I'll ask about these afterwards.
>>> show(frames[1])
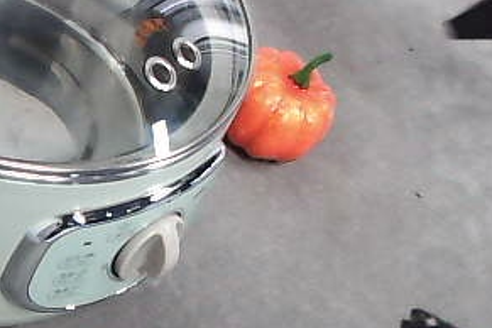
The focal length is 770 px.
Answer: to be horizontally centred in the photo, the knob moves right.
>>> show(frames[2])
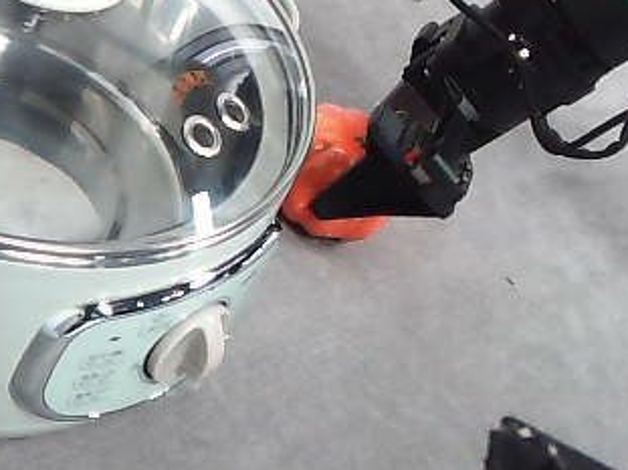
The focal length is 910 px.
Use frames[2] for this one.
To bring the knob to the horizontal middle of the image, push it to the right.
